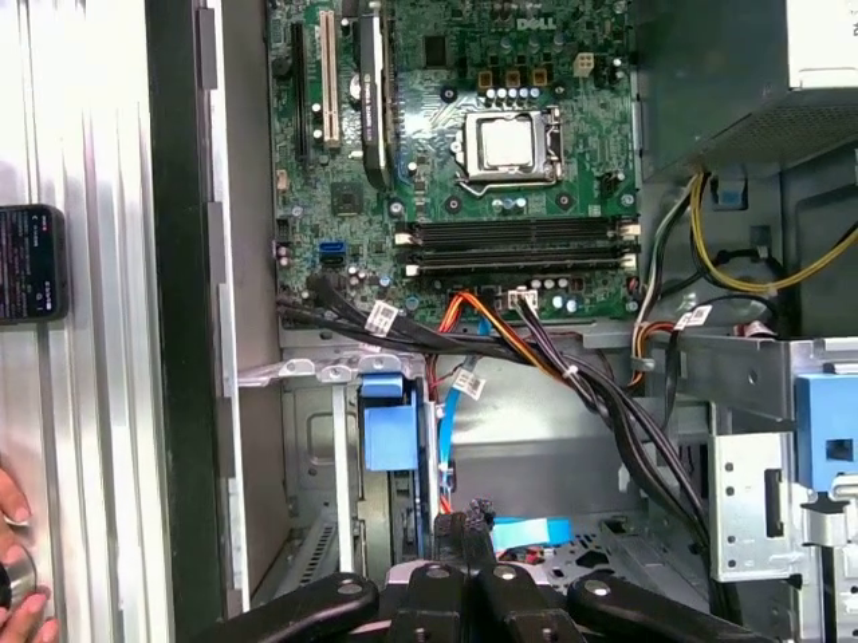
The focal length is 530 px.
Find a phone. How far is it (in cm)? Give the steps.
Position in the image: (27, 261)
Edge pixels: (34, 204), (34, 322)
Size in pixels = 322 - 204 = 118 px
True size ~ 8.0 cm
Distance from the camera = focal length * true size / size in pixels = 530 * 8.0 / 118 = 35.9 cm
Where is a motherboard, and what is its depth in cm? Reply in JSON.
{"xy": [456, 133], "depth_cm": 35.6}
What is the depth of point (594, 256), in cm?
35.3
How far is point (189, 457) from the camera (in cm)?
19.9
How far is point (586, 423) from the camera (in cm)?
37.7
